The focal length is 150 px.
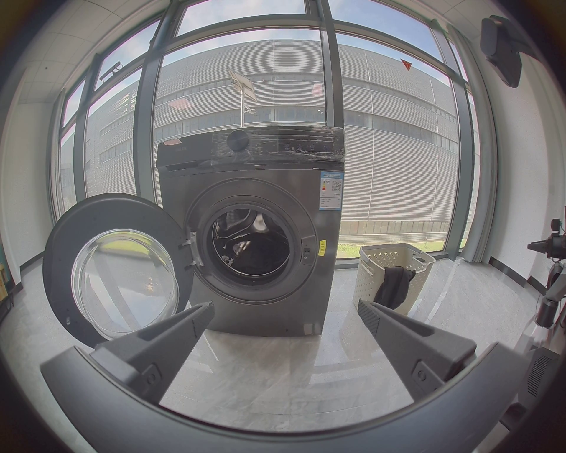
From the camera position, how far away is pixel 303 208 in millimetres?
438

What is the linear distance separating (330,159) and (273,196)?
0.189 m

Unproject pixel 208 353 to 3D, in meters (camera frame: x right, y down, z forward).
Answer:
(-0.329, 0.567, 0.521)

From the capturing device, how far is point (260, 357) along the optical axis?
52.7cm

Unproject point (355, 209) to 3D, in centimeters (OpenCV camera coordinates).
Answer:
(54.4, -12.4, 108.1)

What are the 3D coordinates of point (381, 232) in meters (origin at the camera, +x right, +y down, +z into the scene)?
(0.827, 0.052, 1.143)

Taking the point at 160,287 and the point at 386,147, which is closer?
the point at 160,287

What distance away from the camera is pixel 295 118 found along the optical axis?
2.977 feet

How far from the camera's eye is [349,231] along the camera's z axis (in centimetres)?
114.5

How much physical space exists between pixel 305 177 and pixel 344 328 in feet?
2.425

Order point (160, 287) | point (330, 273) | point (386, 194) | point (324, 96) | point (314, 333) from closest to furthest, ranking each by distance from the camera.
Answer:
1. point (160, 287)
2. point (330, 273)
3. point (314, 333)
4. point (324, 96)
5. point (386, 194)

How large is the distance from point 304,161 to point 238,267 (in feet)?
1.641

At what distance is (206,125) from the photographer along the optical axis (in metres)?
0.933

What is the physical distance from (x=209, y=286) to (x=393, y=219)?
136.3cm

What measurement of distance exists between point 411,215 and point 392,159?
0.524 metres

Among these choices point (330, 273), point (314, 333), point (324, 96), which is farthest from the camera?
point (324, 96)

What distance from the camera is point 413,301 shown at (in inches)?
24.69

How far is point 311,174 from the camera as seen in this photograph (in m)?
0.406

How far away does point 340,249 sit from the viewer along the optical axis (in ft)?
3.921

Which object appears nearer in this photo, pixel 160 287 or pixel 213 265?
pixel 160 287

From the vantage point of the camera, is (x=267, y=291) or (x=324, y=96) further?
(x=324, y=96)

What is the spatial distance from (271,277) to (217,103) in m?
1.218

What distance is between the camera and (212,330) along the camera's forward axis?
62.6 cm
